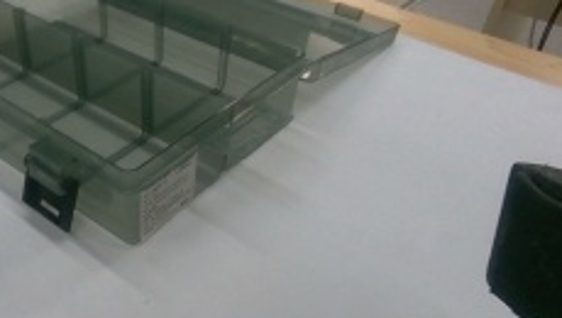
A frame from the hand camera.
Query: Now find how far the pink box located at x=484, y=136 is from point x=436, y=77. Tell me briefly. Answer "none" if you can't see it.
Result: none
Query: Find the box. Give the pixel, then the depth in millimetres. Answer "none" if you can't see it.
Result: x=98, y=84, 273 mm
